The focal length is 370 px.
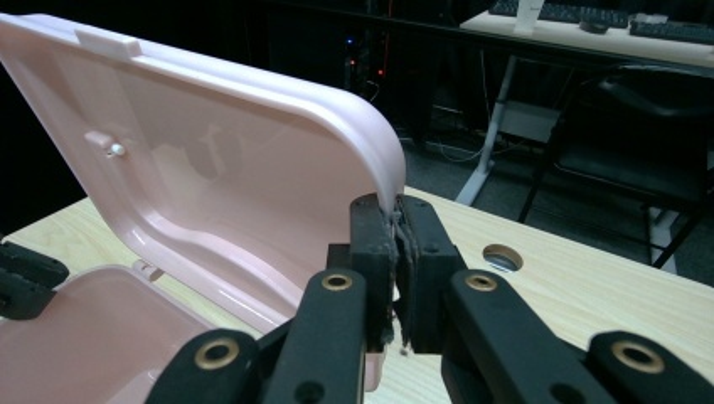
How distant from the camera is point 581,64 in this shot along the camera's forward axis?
1002mm

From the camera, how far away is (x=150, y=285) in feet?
0.813

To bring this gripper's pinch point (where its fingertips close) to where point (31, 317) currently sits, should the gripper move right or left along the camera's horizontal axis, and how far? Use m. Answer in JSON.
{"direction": "left", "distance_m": 0.210}

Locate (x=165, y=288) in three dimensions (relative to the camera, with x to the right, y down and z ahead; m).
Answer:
(-0.211, 0.096, 0.406)

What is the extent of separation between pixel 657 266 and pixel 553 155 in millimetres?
486

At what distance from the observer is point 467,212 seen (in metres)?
0.534

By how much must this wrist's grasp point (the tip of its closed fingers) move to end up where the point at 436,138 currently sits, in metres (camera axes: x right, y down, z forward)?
(0.484, -0.395, 2.098)

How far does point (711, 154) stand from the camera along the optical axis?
1.027 metres

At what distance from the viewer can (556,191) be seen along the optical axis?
1.685m

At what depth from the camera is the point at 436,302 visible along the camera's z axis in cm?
7.8

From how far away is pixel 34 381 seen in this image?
0.244 meters

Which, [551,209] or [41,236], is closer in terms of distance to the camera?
[41,236]

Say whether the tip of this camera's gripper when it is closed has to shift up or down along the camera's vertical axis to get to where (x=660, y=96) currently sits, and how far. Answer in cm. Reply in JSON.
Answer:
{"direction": "up", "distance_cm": 27.1}

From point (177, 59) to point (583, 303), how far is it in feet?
1.482

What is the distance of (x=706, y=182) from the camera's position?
3.348 feet

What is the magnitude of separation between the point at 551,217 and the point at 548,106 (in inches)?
18.86

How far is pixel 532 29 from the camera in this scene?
1.173 metres

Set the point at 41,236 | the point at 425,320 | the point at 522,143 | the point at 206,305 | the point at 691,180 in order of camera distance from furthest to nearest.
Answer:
1. the point at 522,143
2. the point at 691,180
3. the point at 41,236
4. the point at 206,305
5. the point at 425,320

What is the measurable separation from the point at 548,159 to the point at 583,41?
36.3 centimetres

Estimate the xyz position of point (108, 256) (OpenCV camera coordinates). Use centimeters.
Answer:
(-30.2, 6.6, 44.4)

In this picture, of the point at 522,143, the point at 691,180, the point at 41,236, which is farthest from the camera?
the point at 522,143

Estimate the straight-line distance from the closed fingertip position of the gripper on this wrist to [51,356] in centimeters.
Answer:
27.3

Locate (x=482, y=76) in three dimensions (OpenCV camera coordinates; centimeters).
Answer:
(70.9, -70.5, 203.2)

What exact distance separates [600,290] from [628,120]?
86.3 cm

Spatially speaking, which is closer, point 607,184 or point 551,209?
point 607,184

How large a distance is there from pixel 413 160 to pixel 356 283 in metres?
1.979

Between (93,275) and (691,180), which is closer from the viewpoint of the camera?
(93,275)
